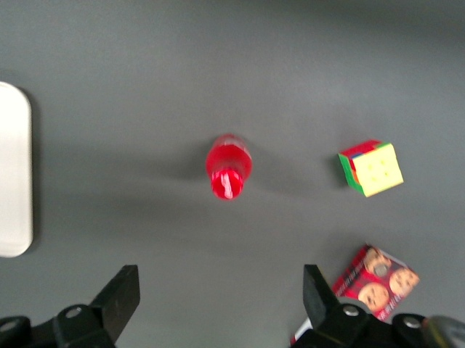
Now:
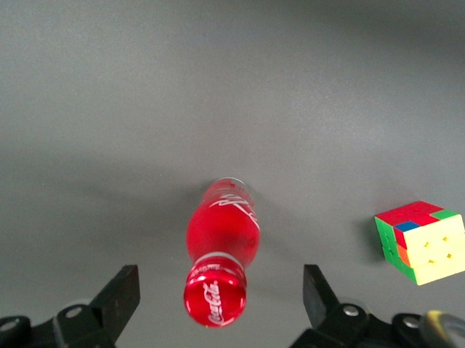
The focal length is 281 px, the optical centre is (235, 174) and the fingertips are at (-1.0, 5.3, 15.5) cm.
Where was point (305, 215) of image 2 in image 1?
[287, 156]
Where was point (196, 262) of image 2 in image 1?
[213, 172]
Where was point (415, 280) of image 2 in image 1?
[364, 193]
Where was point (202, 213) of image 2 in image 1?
[213, 151]
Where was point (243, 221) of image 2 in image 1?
[241, 153]
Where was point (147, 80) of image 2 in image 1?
[163, 64]
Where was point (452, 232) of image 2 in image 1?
[386, 157]
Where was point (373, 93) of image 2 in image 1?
[331, 61]
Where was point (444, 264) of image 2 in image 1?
[382, 180]
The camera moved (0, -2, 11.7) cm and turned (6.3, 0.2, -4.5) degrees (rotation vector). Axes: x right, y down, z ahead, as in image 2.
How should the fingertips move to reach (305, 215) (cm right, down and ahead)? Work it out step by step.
Match in image 1: (287, 156)
Lens distortion: small
With the camera's turn undone = (287, 156) rotated by (-6.3, -0.2, 4.5) degrees = (286, 191)
Shift in y = 191 - 215 = -24 px
Pixels from centre = 191 - 174 = 17 px
Depth = (focal length * move down - pixels from centre * move ahead) / shift = (281 * (-2) - 17 * 11.7) / (-24) = (-562 - 198.9) / (-24) = -760.9 / (-24) = 31.7 cm
Right of the camera = (x - centre x) * depth / focal length = (305 - 235) * 31.7 / 281 = 7.9 cm
Down from the camera = (y - centre y) * depth / focal length = (215 - 174) * 31.7 / 281 = 4.6 cm
Offset = (right, down, depth) - fingertips = (7.9, 4.6, 31.7) - (-1.0, 5.3, 15.5) = (8.9, -0.7, 16.2) cm
Would the fingertips close on that exact spot? no
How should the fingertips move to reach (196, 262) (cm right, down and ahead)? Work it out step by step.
Match in image 1: (213, 172)
Lens distortion: small
With the camera's turn undone = (213, 172) rotated by (-6.3, -0.2, 4.5) degrees = (211, 201)
Shift in y = 201 - 262 = -61 px
Pixels from centre = 201 - 174 = 27 px
Depth = (focal length * move down - pixels from centre * move ahead) / shift = (281 * (-2) - 27 * 11.7) / (-61) = (-562 - 315.9) / (-61) = -877.9 / (-61) = 14.4 cm
Right of the camera = (x - centre x) * depth / focal length = (196 - 235) * 14.4 / 281 = -2.0 cm
Down from the camera = (y - centre y) * depth / focal length = (262 - 174) * 14.4 / 281 = 4.5 cm
Offset = (right, down, depth) - fingertips = (-2.0, 4.5, 14.4) - (-1.0, 5.3, 15.5) = (-1.0, -0.8, -1.1) cm
Would the fingertips close on that exact spot? yes
